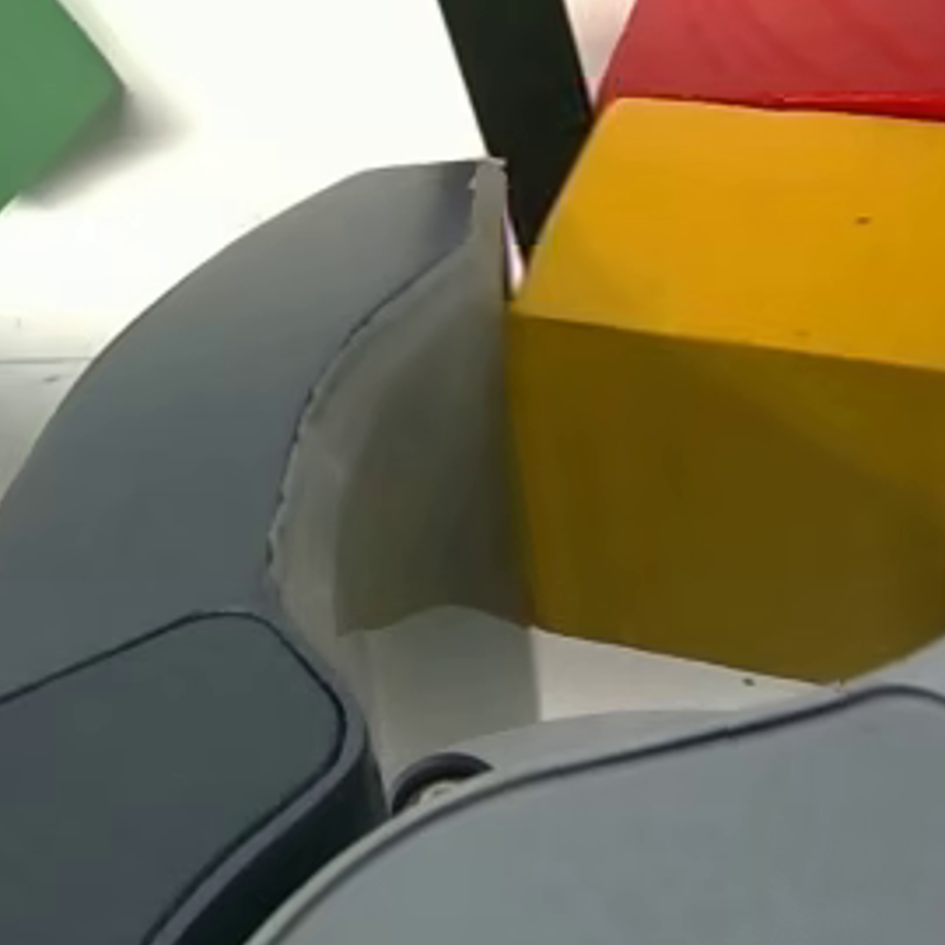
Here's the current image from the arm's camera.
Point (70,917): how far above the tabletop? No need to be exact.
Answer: 143 millimeters
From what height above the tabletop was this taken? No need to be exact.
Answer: 167 millimeters
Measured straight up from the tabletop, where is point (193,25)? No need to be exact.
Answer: 0 millimeters
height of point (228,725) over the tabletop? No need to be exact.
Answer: 132 millimeters
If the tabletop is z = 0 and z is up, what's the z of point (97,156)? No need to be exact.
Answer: 0 millimeters
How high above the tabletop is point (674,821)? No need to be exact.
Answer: 135 millimeters
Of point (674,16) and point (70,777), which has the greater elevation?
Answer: point (70,777)
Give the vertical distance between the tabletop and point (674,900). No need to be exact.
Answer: 139 millimeters
